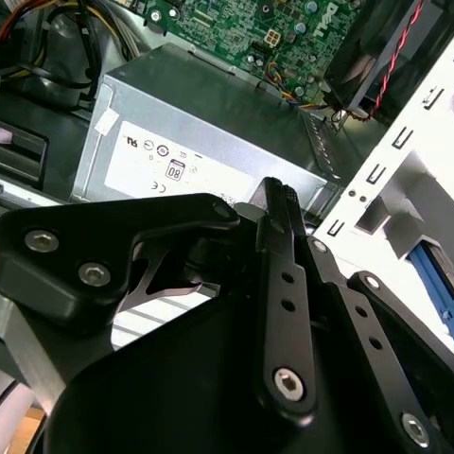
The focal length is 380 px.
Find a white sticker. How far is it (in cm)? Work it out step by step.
Location: (110, 115)
Edges: (99, 132), (114, 110)
Apparent size = sqrt((114 - 99)**2 + (132 - 110)**2) = 27 px
Real size ~ 1.5 cm
Depth = focal length * real size / apparent size = 380 * 1.5 / 27 = 21.1 cm
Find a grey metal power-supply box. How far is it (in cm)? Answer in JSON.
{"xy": [179, 127], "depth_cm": 19.9}
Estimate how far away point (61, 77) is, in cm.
33.1
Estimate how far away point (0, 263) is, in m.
0.070
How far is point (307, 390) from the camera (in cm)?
6.3
